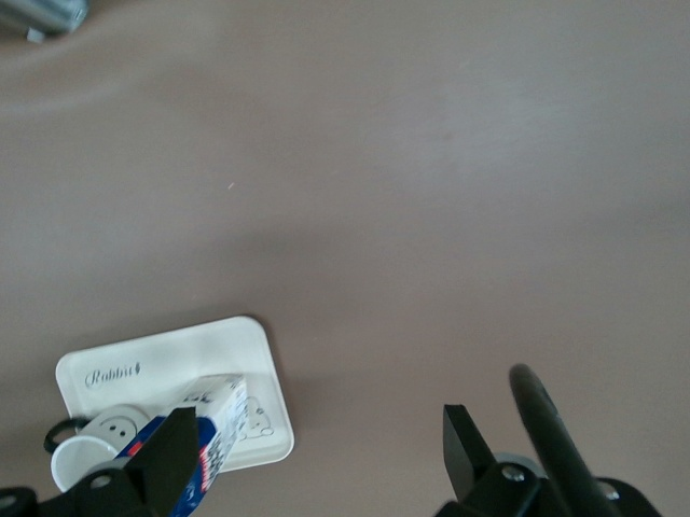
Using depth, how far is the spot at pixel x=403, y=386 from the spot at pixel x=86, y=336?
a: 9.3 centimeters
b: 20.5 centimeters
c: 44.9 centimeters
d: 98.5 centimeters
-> c: 44.9 centimeters
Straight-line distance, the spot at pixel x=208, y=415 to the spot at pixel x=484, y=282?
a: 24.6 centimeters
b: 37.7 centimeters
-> b: 37.7 centimeters
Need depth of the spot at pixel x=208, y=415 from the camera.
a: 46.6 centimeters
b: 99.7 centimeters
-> a: 46.6 centimeters
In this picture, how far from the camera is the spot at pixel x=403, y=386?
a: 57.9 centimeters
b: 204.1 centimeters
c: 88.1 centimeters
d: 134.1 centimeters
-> a: 57.9 centimeters
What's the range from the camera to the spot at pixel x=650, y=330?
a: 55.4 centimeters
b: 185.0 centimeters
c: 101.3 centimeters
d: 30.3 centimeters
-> a: 55.4 centimeters
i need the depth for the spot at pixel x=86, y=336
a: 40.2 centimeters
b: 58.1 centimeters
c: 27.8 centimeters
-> b: 58.1 centimeters
